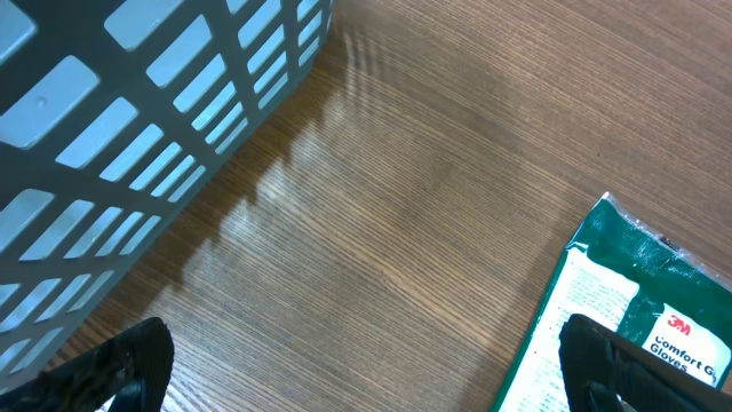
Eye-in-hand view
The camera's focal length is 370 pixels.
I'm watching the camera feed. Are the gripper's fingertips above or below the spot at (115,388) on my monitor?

above

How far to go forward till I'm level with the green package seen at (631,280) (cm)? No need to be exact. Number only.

14

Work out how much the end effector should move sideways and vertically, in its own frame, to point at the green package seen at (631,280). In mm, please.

185 to the right, 87 down

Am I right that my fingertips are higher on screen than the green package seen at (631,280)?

no

